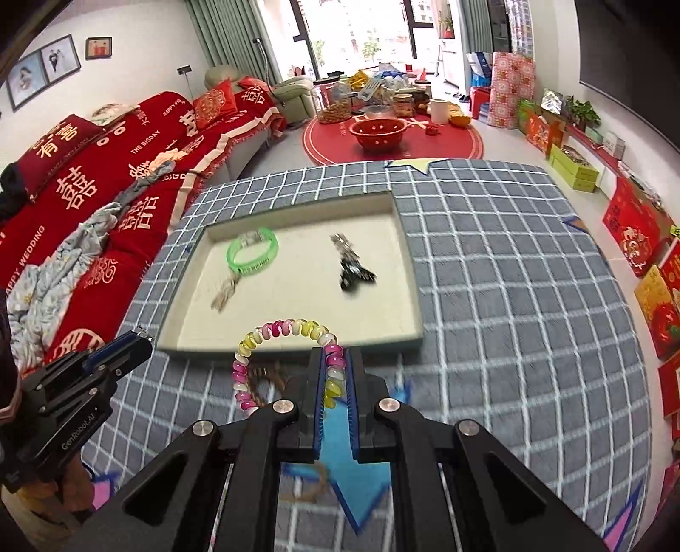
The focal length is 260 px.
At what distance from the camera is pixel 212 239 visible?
38.5 centimetres

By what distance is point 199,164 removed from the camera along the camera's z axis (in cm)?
109.9

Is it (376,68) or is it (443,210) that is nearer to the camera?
(443,210)

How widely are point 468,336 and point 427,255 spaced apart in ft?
0.360

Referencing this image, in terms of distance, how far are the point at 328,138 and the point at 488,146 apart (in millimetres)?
1407

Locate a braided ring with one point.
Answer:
(306,484)

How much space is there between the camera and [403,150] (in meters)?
0.695

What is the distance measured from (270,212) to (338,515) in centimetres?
36.8

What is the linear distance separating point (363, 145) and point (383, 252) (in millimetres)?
563

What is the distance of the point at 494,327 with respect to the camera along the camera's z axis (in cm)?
22.0

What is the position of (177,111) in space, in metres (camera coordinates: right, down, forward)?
(-1.274, -1.466, 1.474)

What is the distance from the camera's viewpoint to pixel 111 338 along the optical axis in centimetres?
61.8

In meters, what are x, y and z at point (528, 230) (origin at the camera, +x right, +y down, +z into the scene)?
(0.267, -0.081, 0.278)

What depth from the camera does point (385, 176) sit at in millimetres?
410

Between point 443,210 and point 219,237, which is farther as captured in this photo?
point 219,237

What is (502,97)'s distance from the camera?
142.9cm

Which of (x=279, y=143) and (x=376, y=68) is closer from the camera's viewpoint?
(x=376, y=68)

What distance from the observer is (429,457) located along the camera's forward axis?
5.1 centimetres
